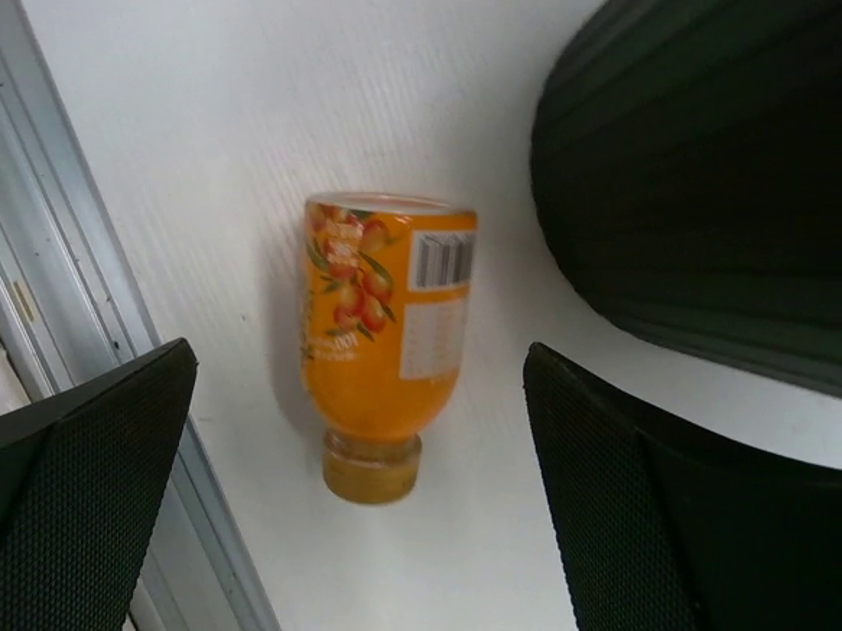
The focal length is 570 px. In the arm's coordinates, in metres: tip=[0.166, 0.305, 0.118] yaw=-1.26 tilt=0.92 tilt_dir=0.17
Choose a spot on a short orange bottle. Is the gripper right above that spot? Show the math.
Short orange bottle: pixel (387, 262)
Where the gripper would land: (341, 345)
Offset right in the image ~ 0.014 m
Offset up in the image ~ 0.026 m
Image right, in the arm's axes = (cos(yaw), sin(yaw)) = (cos(-1.26), sin(-1.26)) = (0.306, -0.952)
Image up, in the arm's axes = (-sin(yaw), cos(yaw)) = (0.952, 0.306)
Move = offset right * image right + offset up * image up = 0.014 * (0.306, -0.952) + 0.026 * (0.952, 0.306) = (0.029, -0.005) m
Target = tip + move = (0.166, 0.305) + (0.029, -0.005) = (0.195, 0.300) m
Distance to move = sqrt(0.029**2 + (-0.005)**2) = 0.029 m
Lined up (within 0.02 m)? 0.029 >= 0.02, so no
